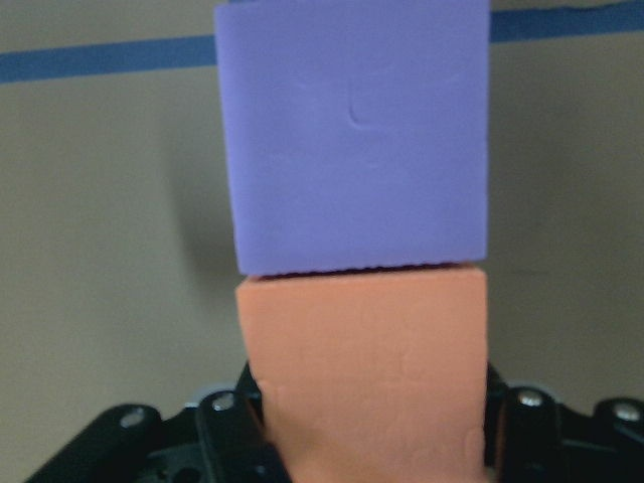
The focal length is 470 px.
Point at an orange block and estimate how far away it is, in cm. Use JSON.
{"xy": [364, 373], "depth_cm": 11.3}
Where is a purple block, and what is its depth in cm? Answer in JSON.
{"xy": [357, 132], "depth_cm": 10.1}
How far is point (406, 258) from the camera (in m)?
0.11
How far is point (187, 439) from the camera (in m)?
0.11
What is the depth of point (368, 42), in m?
0.10
